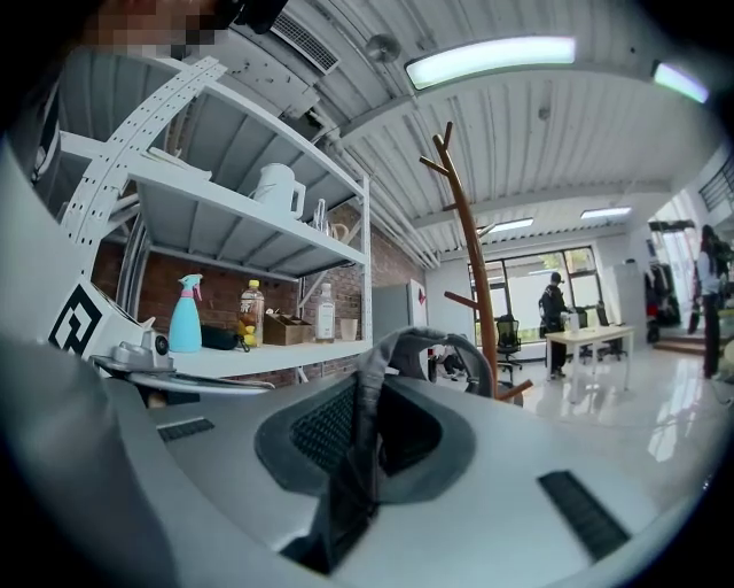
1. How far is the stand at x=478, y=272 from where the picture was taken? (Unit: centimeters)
Roughly 35.8 centimeters from the viewpoint.
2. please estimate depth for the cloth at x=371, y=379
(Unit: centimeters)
Roughly 9.3 centimeters.
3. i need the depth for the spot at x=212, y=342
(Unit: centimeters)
About 37.0 centimeters.
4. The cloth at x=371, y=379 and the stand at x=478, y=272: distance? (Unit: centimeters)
37.6 centimeters or so.
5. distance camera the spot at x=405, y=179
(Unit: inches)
81.8 inches from the camera.
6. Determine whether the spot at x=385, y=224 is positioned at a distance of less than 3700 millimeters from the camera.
Yes
